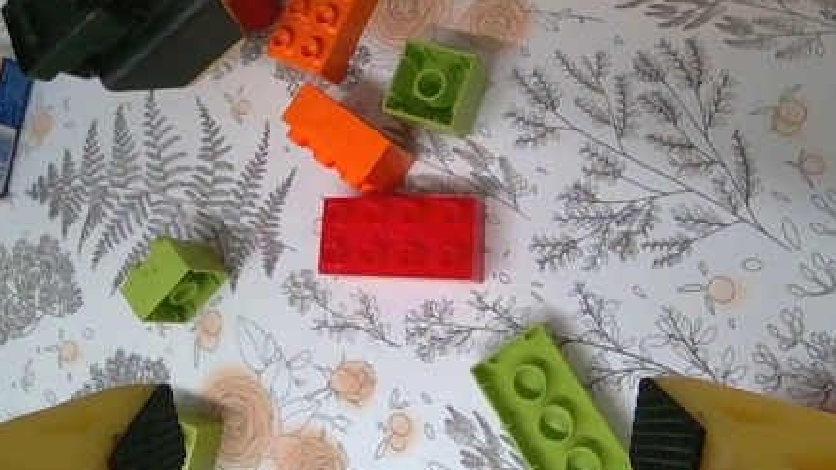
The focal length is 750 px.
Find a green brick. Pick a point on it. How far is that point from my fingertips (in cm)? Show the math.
Where the fingertips would meet: pixel (408, 415), depth: about 9.3 cm
Green brick: pixel (543, 407), depth: about 26.4 cm
Forward = object depth - fingertip depth = 26.4 - 9.3 = 17.1 cm
Right of the fingertips: about 5.0 cm
Down from the fingertips: about 6.2 cm
Total distance = sqrt(forward^2 + right^2 + down^2) = sqrt(17.1^2 + 5.0^2 + 6.2^2) = 18.9 cm
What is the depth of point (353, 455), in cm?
29.5
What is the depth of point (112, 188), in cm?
37.1
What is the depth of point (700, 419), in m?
0.076
